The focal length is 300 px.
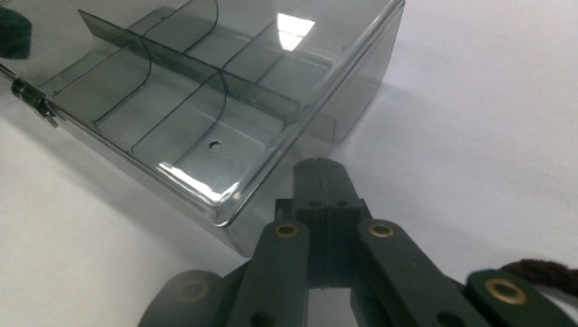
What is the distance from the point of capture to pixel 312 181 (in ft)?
0.28

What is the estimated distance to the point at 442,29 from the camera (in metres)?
0.19

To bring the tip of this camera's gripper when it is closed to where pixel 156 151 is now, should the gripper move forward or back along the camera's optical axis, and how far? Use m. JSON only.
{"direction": "forward", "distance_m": 0.034}

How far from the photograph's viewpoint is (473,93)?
0.16m

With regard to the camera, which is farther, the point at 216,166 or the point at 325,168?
the point at 216,166

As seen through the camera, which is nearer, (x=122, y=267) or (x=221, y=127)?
(x=122, y=267)

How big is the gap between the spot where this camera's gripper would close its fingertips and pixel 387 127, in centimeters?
5.9

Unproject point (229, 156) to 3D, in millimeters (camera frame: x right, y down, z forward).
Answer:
(-28, -3, 141)

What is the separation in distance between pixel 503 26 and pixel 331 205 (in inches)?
7.58

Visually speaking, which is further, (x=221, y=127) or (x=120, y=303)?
(x=221, y=127)

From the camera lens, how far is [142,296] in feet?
0.36

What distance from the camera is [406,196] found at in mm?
125

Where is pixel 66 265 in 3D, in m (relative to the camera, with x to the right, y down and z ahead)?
(-0.090, 0.041, 0.119)

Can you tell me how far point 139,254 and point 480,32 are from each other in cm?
22.5

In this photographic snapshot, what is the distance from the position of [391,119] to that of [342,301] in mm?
91

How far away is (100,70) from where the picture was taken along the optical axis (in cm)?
18.8

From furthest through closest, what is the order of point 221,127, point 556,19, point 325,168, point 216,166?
point 556,19 → point 221,127 → point 216,166 → point 325,168

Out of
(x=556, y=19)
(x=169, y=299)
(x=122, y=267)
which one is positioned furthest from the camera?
(x=556, y=19)

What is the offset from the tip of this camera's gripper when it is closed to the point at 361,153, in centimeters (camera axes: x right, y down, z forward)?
(2.6, -1.1, 2.7)

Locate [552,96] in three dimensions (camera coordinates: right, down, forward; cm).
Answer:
(13.6, -3.4, 15.1)

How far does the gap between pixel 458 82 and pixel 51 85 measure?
0.24 metres

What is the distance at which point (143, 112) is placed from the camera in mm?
167

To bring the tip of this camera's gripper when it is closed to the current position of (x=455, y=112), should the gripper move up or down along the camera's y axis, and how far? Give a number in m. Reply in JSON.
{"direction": "up", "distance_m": 0.032}

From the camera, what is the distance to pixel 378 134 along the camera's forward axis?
0.14 m

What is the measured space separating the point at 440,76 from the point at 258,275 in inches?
6.22

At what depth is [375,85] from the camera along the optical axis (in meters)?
0.16
